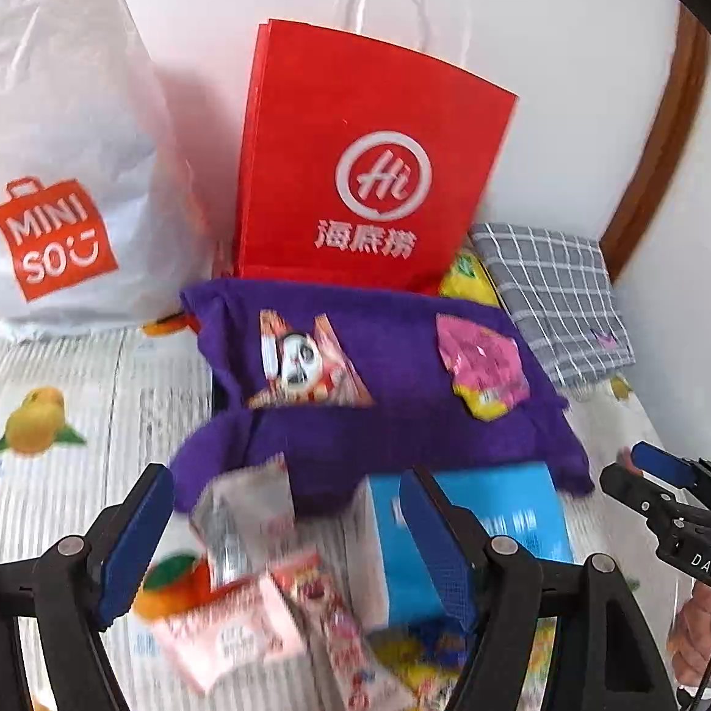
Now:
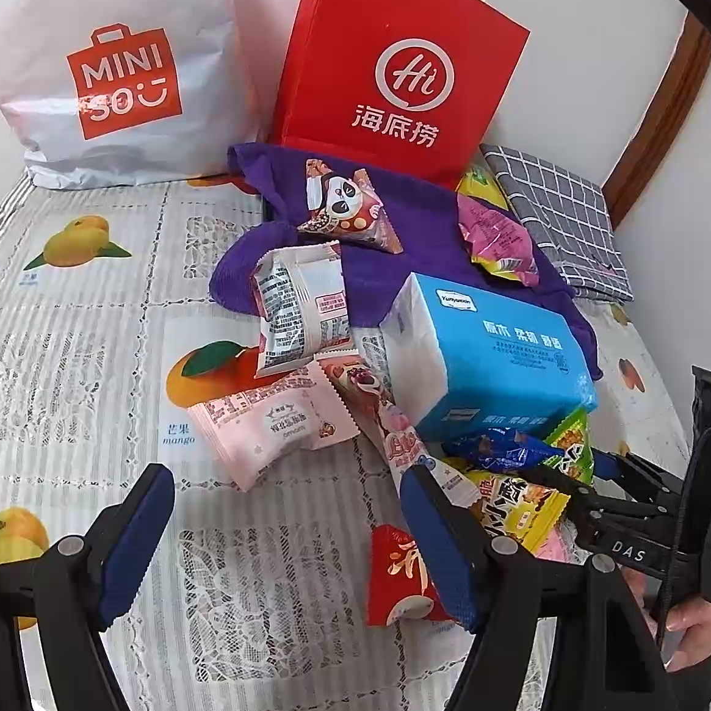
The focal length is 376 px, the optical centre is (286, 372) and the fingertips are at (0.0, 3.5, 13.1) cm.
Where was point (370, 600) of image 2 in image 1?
out of view
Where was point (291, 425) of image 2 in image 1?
[240, 645]
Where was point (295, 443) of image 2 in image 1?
[244, 662]
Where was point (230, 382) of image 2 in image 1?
[187, 596]
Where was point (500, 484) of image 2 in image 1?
[439, 685]
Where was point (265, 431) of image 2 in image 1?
[217, 652]
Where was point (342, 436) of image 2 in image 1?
[289, 650]
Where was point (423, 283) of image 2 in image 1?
[377, 492]
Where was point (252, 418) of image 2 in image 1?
[206, 639]
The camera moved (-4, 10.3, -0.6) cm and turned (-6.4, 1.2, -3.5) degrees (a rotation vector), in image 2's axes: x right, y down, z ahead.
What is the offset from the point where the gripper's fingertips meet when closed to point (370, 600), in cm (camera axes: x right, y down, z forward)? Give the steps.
Match in image 1: out of view, so can't triangulate
Depth by eye: about 14.6 cm
Right of the camera: about 3.8 cm
Down from the camera: about 10.4 cm
Offset = (right, down, depth) - fingertips = (3.8, 10.4, 14.6) - (0.0, 3.5, 13.1) = (3.8, 6.9, 1.5) cm
Between the fingers? no
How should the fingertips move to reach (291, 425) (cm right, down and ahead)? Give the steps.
Match in image 1: (240, 645)
Lens distortion: too large to triangulate
Depth by eye: about 18.5 cm
Right of the camera = (x - centre x) * depth / focal length = (291 - 286) * 18.5 / 376 = 0.2 cm
Down from the camera = (y - centre y) * depth / focal length = (425 - 372) * 18.5 / 376 = 2.6 cm
Offset = (right, down, depth) - fingertips = (0.2, 2.6, 18.5) - (0.0, 3.5, 13.1) = (0.2, -0.9, 5.4) cm
Between the fingers? no
